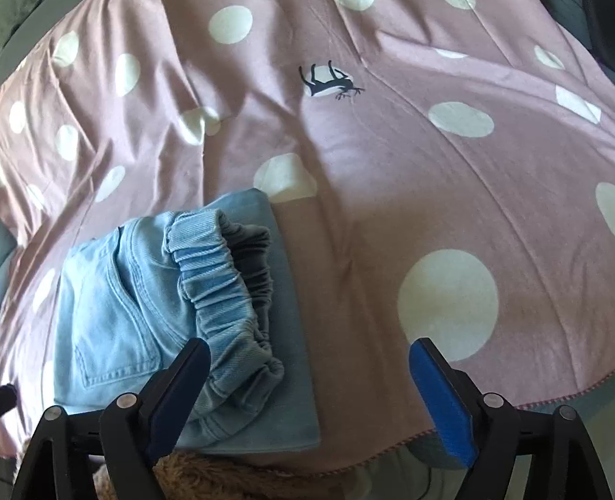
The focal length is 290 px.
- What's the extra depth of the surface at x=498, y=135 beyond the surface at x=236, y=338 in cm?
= 9.0
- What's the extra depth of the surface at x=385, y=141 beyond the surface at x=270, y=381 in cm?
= 10.8
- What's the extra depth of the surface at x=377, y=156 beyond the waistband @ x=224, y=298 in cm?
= 10.6
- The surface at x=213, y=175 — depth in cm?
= 28.3
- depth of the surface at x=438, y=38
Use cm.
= 32.6
